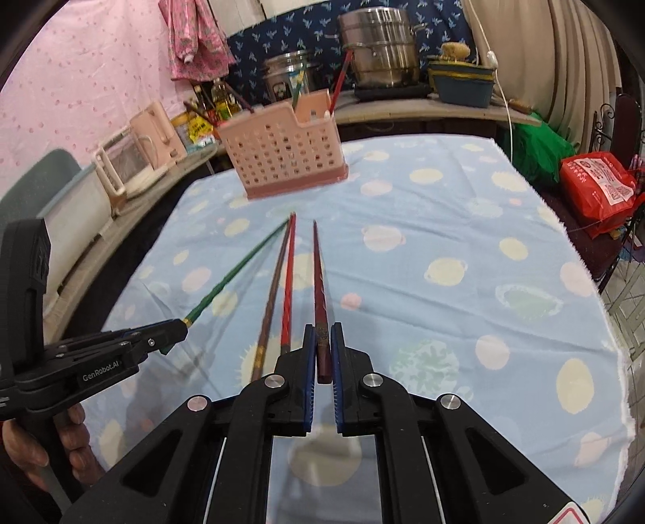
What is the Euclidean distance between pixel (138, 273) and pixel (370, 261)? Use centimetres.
The distance is about 41.2cm.

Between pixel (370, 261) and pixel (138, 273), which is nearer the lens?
Pixel (370, 261) is in front.

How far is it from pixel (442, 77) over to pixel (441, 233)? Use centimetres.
approx 63.9cm

